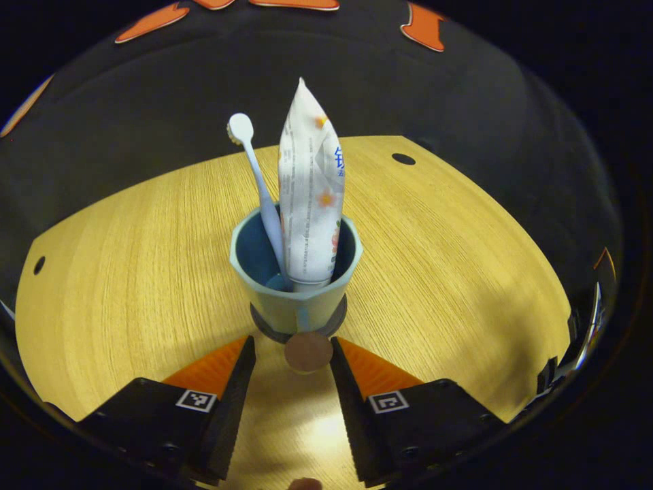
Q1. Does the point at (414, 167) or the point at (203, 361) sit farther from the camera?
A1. The point at (414, 167).

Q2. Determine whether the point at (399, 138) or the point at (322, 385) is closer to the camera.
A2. The point at (322, 385).

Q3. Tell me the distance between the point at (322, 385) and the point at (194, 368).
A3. Roughly 12.2 cm.

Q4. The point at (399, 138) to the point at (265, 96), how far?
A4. Roughly 42.2 cm.

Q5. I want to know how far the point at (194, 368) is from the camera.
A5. Roughly 8.7 cm.

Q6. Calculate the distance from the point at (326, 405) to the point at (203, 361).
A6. Roughly 12.3 cm.

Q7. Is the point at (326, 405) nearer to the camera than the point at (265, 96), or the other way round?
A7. The point at (326, 405).

